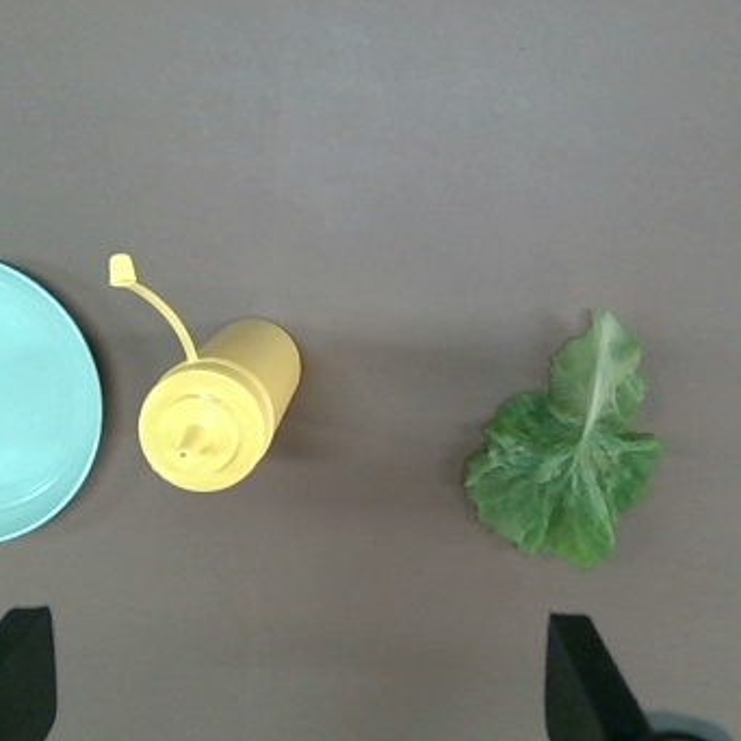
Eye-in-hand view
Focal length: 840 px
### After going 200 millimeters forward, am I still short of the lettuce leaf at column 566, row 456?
yep

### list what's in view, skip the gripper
A light blue plate, a yellow squeeze bottle and a green leaf on a plain grey-brown surface.

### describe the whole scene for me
The camera looks down on a plain grey-brown surface with a light blue plate cut off at the left edge, a yellow squeeze bottle next to it and a green leaf over on the right. The bottle's cap hangs open on its strap. Two dark gripper fingers show at the bottom corners, and neither is holding anything.

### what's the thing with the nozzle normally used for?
Dispensing sauces or condiments

